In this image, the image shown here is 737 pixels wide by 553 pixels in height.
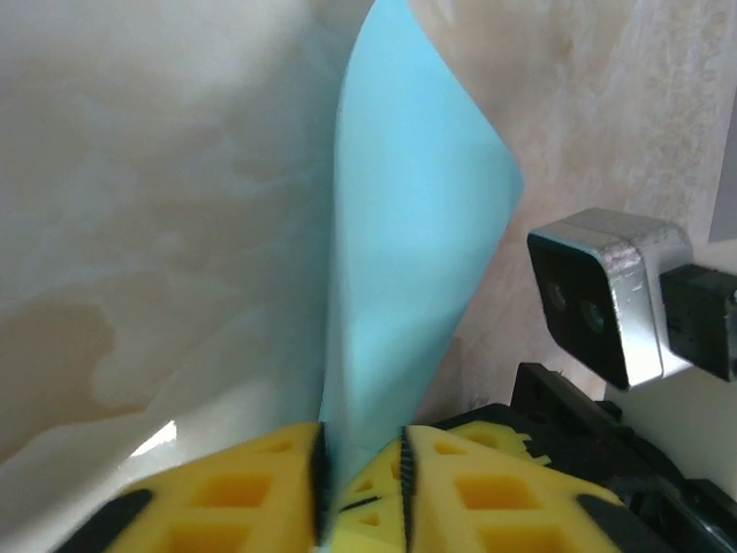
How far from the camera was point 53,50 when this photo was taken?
0.07 meters

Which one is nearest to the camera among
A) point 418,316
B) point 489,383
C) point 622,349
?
point 622,349

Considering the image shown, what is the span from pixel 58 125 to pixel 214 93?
0.097 ft

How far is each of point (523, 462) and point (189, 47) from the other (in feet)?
0.32

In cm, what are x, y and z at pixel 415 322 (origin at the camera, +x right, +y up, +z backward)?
(1.6, -1.2, -13.2)

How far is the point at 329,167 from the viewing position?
116 millimetres

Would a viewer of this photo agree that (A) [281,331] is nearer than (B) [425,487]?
No

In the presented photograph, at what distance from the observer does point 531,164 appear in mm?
187

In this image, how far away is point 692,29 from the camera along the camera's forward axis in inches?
12.00

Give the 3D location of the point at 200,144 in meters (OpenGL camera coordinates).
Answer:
(-0.033, 0.028, -0.092)

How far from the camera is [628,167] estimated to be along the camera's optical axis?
26.6 cm

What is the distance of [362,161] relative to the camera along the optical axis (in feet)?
0.38

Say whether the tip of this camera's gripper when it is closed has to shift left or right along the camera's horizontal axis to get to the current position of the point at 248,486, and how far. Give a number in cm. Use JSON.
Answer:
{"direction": "left", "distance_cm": 1.9}

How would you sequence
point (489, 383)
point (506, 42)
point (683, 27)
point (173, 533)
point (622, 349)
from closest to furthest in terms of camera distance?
point (173, 533) < point (622, 349) < point (506, 42) < point (489, 383) < point (683, 27)

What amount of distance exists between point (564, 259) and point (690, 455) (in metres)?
0.06

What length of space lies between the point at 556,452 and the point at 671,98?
288mm

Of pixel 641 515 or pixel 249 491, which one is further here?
pixel 641 515

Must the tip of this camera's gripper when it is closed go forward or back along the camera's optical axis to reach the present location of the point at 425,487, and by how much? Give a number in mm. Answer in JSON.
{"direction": "back", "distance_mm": 28}

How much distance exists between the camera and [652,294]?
0.352 feet

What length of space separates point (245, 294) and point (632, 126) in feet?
0.85

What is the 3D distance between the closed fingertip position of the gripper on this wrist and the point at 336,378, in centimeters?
2.9

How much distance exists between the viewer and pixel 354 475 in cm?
13.1

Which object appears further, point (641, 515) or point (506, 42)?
point (506, 42)

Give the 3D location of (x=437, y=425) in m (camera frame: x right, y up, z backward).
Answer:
(0.025, -0.049, -0.151)

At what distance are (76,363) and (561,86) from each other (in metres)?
0.20

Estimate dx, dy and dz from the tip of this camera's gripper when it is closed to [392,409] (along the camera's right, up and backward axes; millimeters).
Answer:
(9, -4, -42)

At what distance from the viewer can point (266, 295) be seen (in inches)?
4.32
